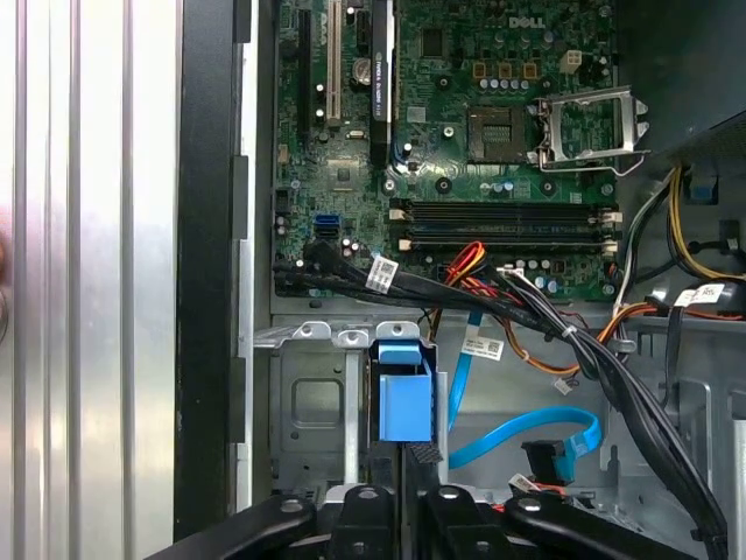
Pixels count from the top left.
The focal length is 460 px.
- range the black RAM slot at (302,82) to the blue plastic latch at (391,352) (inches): 9
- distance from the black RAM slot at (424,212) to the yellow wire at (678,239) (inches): 7
